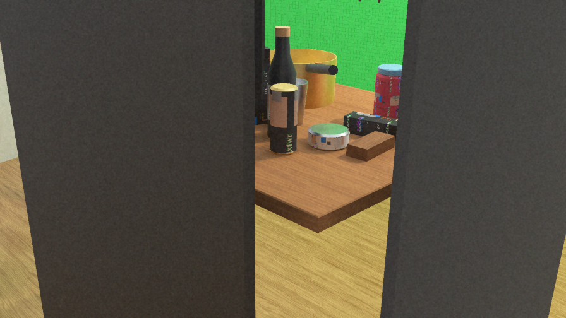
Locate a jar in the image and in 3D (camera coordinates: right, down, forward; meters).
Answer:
[387, 90], at (0.237, -0.155, 1.333)

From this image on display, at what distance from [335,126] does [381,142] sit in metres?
0.110

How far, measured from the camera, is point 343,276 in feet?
7.983

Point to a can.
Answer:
(328, 137)

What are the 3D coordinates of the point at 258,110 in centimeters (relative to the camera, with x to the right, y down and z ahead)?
(-5.6, -10.9, 132.8)

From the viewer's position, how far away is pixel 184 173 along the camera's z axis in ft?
2.785

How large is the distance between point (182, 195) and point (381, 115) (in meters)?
0.638

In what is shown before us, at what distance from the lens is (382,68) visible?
4.369ft

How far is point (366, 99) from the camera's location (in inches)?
61.37

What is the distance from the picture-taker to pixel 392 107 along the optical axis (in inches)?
52.94

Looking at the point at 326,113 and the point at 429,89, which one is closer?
the point at 429,89

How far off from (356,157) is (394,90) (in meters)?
0.263

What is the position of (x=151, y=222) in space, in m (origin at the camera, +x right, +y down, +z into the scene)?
(-0.214, 0.103, 0.955)

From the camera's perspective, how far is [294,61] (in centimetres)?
161.3

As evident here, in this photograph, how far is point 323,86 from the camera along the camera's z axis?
146.3 centimetres

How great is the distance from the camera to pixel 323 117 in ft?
4.590

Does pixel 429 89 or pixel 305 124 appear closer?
pixel 429 89

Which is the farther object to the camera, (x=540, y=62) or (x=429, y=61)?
(x=540, y=62)

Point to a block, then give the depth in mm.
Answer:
(370, 146), 1142 mm

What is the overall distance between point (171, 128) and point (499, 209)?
0.582 m
